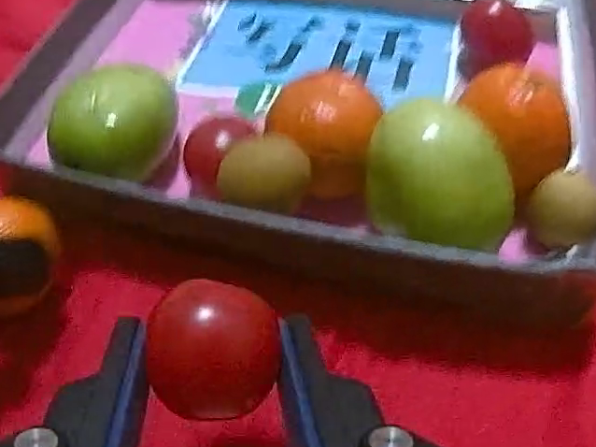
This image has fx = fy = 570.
* **width of the red tomato in scene (inches):** 1.1
* **farther object (the red tomato | the box):** box
